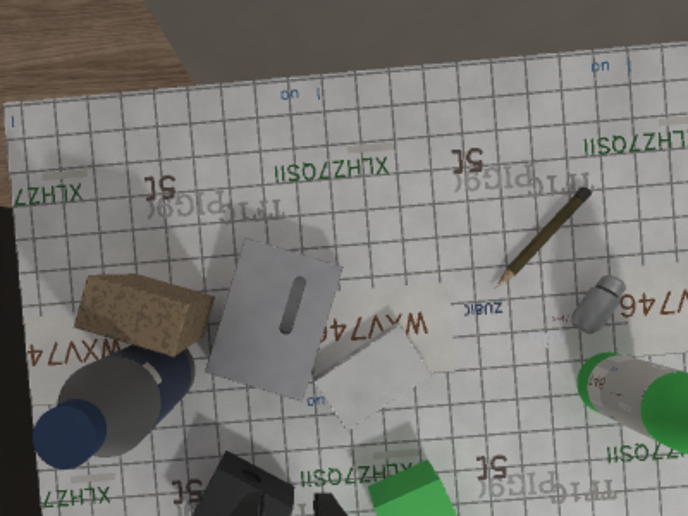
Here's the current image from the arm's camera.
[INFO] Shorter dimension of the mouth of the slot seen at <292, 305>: 1 cm
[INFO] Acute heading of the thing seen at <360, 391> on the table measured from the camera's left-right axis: 34 degrees
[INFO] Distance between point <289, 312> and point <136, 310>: 12 cm
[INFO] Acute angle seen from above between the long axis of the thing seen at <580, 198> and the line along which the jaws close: 48 degrees
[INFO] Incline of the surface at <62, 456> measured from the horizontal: 0 degrees
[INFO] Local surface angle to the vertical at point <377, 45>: 0 degrees
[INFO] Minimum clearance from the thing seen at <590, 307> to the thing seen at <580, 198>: 5 cm
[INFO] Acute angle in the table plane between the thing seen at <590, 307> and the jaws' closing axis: 56 degrees
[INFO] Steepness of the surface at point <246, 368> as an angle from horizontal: 0 degrees
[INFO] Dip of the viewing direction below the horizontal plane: 86 degrees
